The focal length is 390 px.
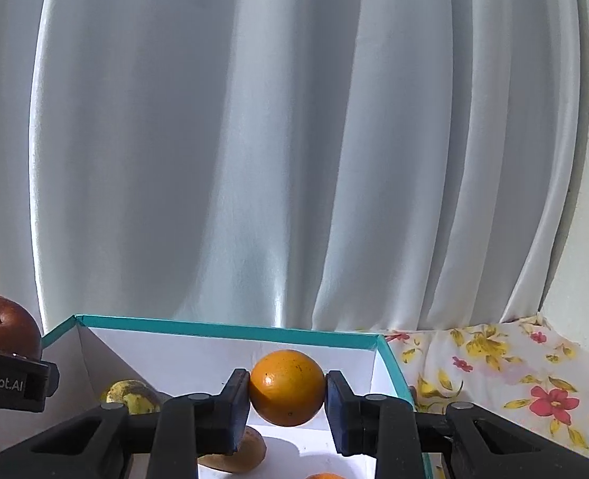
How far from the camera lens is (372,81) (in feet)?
1.312

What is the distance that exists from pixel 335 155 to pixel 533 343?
0.393 metres

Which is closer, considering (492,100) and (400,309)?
(492,100)

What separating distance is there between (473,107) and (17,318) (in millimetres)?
477

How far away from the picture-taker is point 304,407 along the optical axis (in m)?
0.116

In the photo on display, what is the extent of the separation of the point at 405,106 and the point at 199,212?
25.7 centimetres

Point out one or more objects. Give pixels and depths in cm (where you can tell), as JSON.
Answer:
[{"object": "kiwi", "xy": [251, 452], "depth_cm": 27.2}, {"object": "yellowish spotted fruit", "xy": [130, 395]}, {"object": "floral tablecloth", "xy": [544, 394], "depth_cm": 36.5}, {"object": "white curtain", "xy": [227, 140], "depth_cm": 40.6}, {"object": "orange", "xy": [287, 387], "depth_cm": 11.6}]

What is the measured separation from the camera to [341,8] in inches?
14.86

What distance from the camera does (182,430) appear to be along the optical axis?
7.3cm

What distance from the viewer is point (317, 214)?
0.445 meters

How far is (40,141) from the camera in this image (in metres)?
0.332

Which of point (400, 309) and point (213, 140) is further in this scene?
point (400, 309)

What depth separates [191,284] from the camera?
45.1 centimetres

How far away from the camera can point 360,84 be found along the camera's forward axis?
1.321 feet

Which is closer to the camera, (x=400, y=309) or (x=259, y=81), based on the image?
(x=259, y=81)

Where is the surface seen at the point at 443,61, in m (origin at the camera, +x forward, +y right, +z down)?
(0.390, 0.167, -0.205)

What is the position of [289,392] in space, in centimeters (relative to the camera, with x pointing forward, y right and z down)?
(11.6, -0.1, 4.7)

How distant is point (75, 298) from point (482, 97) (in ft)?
1.753
